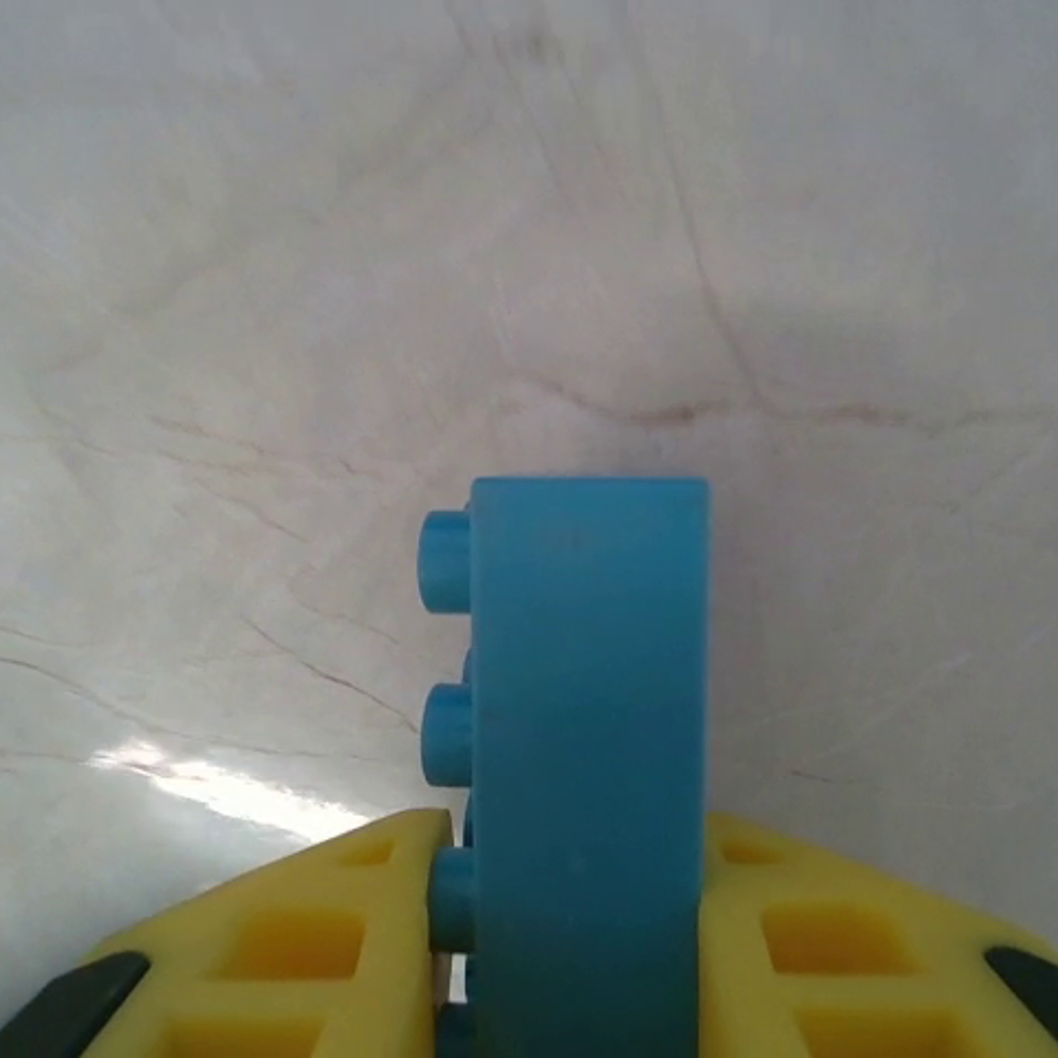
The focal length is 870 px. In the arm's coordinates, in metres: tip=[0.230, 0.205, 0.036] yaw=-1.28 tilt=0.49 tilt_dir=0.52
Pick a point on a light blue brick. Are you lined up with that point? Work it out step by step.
Light blue brick: pixel (589, 728)
Where the gripper would land: (561, 858)
Gap right in the picture ≈ 0.006 m
Gap up in the picture ≈ 0.019 m
Picture right, in the arm's axes = (cos(yaw), sin(yaw)) = (cos(-1.28), sin(-1.28)) = (0.287, -0.958)
Picture up, in the arm's axes = (-sin(yaw), cos(yaw)) = (0.958, 0.287)
Move = gap right × picture right + gap up × picture up = 0.006 × (0.287, -0.958) + 0.019 × (0.958, 0.287) = (0.020, 0.000) m
New position = tip + move = (0.230, 0.205) + (0.020, 0.000) = (0.250, 0.205) m
Length of the move = √(0.020² + 0.000²) = 0.02000 m
Lined up (within 0.02 m)? 0.02000 ≥ 0.02, so no
